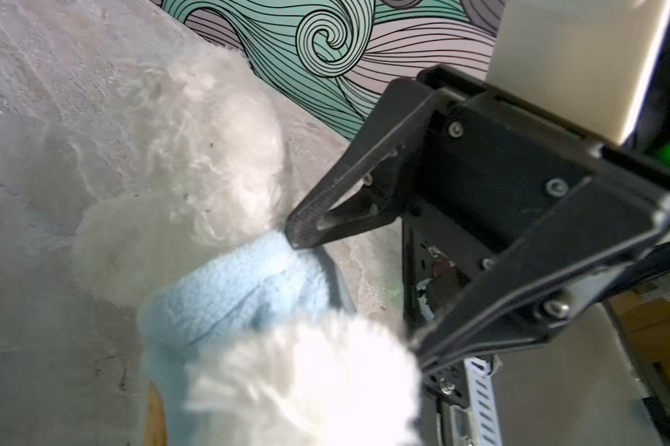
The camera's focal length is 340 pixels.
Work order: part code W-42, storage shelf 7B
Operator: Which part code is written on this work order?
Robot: The part code is W-42.
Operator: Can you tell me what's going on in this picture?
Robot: A black robotic gripper reaches toward fluffy white items and a light blue fuzzy cloth on a greyish surface, with a teal swirl pattern behind.
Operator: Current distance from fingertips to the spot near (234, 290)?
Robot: 1.2 inches
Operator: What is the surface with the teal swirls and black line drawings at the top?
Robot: A panel with a wavy, swirling pattern
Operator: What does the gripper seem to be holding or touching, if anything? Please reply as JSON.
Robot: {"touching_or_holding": "light blue fuzzy fabric with fluffy white material"}
